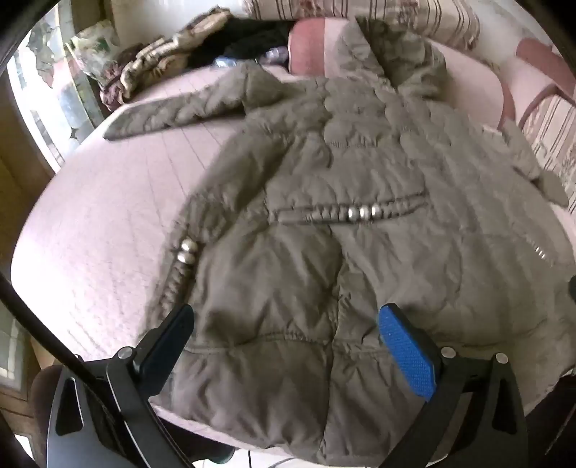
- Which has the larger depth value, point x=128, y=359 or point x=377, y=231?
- The more distant is point x=377, y=231.
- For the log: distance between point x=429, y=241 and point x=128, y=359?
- Roughly 18.6 cm in a straight line.
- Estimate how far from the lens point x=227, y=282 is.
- 12.4 cm or so.
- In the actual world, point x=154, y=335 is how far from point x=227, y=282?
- I get 5.6 cm.
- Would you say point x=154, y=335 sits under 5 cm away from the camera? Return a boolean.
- false
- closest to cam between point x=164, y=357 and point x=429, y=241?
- The closer one is point x=164, y=357.
